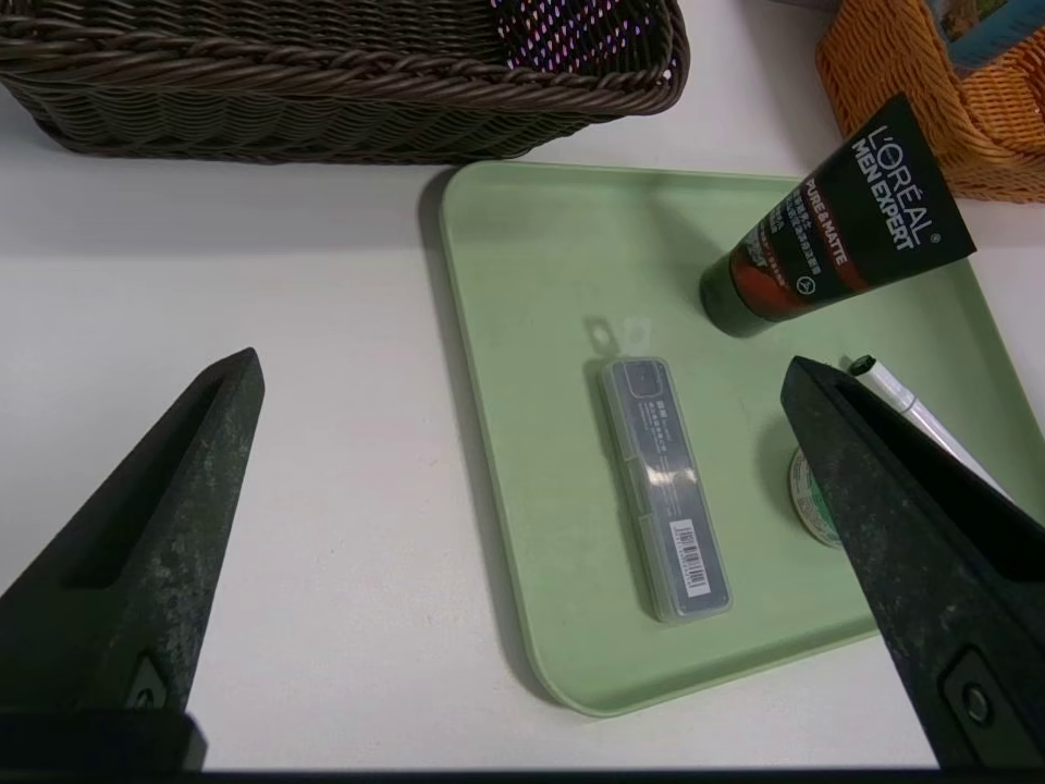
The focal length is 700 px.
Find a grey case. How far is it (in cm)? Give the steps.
Pixel: (662, 486)
Opposite edges: (628, 357), (697, 619)
Span in the image = √((697 − 628)² + (619 − 357)²) = 271 px
Physical span ≈ 12.5 cm
Distance from the camera = focal length × physical span / span in the image = 700 × 12.5 / 271 = 32.3 cm
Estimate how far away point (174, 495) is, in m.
0.08
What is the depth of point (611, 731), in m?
0.30
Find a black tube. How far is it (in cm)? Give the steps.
Pixel: (844, 224)
Opposite edges: (700, 279), (941, 172)
Span in the image = √((941 − 700)² + (279 − 172)²) = 264 px
Physical span ≈ 12.4 cm
Distance from the camera = focal length × physical span / span in the image = 700 × 12.4 / 264 = 32.9 cm
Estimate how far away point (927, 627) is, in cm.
8.4
